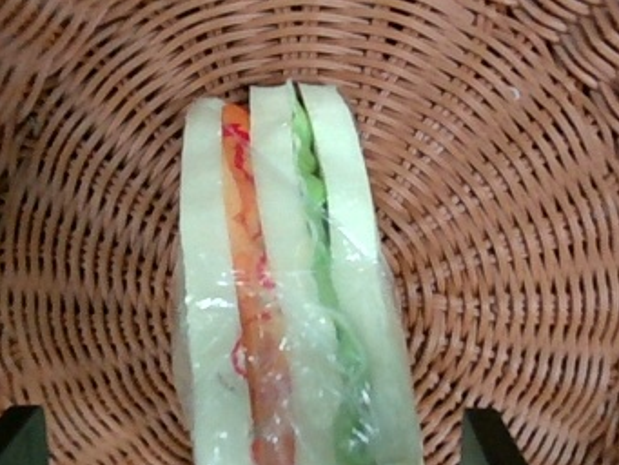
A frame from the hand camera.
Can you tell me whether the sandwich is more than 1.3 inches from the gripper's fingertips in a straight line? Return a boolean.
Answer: false
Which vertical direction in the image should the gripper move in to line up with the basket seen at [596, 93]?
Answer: up
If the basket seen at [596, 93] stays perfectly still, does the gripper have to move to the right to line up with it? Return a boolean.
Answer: true
